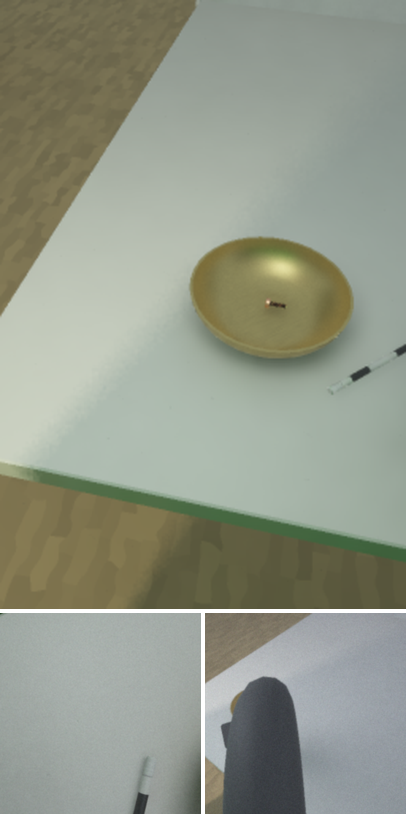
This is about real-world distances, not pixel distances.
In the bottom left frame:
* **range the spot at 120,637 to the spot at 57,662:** 4.8 centimetres
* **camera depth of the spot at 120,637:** 17.9 centimetres
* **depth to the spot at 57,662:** 16.6 centimetres
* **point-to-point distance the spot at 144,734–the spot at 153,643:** 6.6 centimetres
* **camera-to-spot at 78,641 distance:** 17.1 centimetres
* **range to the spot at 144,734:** 18.2 centimetres
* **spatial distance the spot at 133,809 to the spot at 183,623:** 14.3 centimetres
